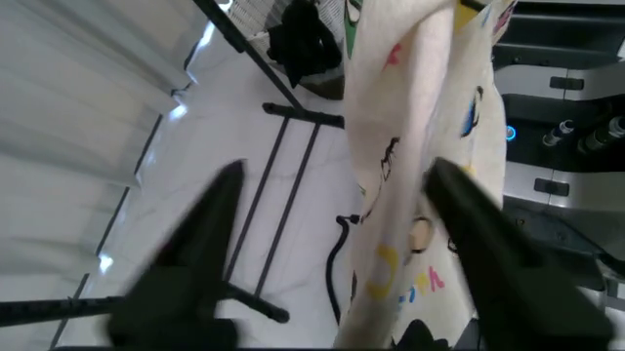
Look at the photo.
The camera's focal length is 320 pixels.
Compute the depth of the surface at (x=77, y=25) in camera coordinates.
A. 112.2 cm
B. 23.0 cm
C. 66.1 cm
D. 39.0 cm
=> A
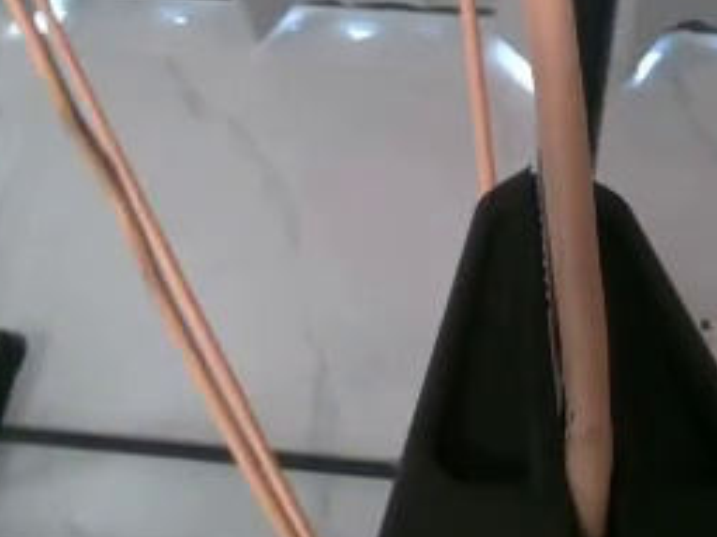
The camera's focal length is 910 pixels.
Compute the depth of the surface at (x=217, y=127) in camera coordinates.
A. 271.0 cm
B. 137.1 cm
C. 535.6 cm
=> B
